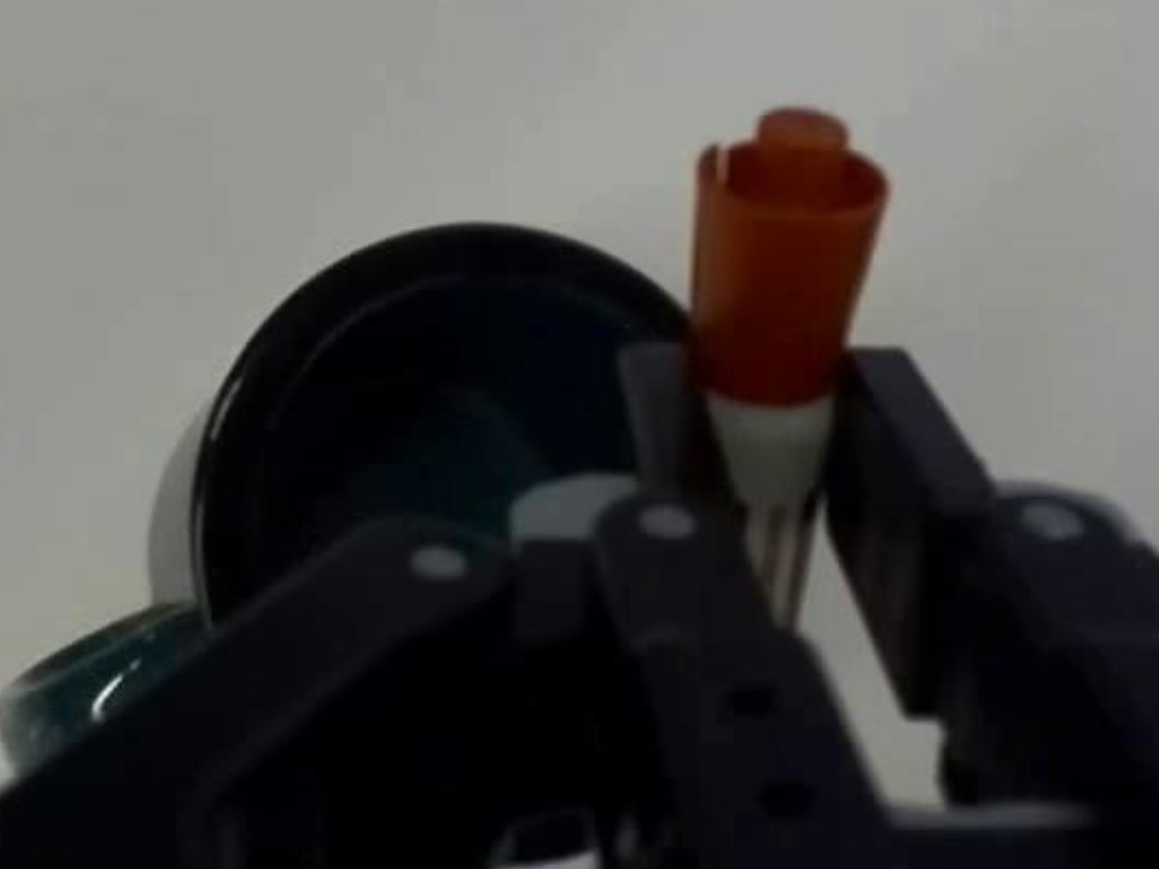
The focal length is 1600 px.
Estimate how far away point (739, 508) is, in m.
0.157
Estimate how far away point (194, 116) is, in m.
0.352
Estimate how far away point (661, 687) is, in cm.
9.9
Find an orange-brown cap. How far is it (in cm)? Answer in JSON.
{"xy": [789, 188], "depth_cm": 15.9}
